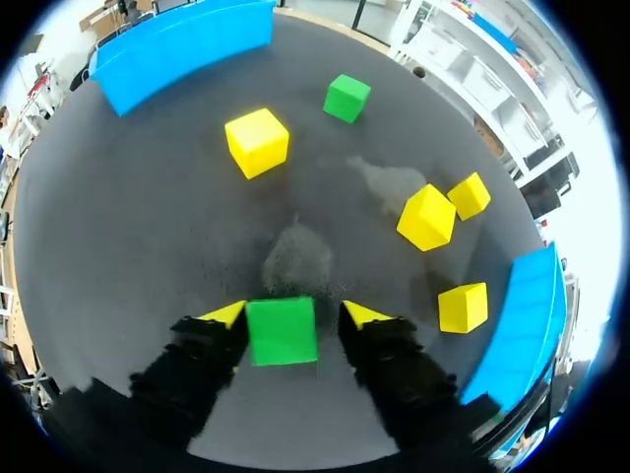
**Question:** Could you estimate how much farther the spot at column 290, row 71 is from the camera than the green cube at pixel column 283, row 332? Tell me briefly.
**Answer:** The spot at column 290, row 71 is farther by 92mm.

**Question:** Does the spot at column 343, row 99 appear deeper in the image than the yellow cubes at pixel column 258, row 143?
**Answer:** Yep.

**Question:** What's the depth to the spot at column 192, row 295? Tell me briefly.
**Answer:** It's 105mm away.

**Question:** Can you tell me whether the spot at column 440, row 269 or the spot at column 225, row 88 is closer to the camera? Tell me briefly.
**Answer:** Should be the spot at column 440, row 269.

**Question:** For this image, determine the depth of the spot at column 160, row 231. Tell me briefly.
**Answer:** Roughly 112mm from the viewpoint.

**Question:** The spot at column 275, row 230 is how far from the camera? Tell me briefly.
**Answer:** The depth is 122mm.

